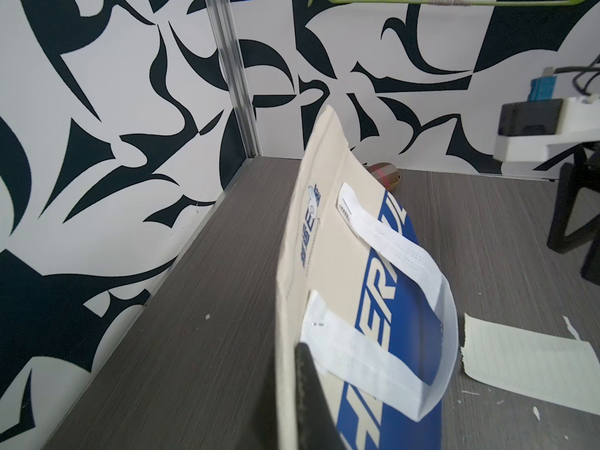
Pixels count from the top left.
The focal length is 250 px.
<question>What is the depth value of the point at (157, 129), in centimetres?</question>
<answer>~38.5 centimeters</answer>
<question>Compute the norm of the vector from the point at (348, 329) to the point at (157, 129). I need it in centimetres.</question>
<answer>~40.5 centimeters</answer>
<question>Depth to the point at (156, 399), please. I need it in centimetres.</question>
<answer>~30.0 centimeters</answer>
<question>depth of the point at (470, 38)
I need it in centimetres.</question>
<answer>~43.8 centimeters</answer>
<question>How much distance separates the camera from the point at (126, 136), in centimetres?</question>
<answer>~33.9 centimeters</answer>
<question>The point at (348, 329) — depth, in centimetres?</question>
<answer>~14.0 centimeters</answer>
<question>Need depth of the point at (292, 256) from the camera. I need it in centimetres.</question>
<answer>~10.5 centimeters</answer>
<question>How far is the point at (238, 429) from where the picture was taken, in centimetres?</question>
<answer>~27.7 centimeters</answer>
